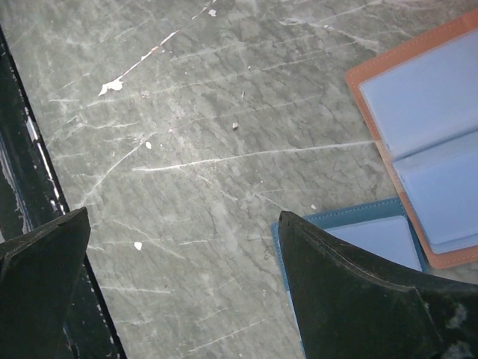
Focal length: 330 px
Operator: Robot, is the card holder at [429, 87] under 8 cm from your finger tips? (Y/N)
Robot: N
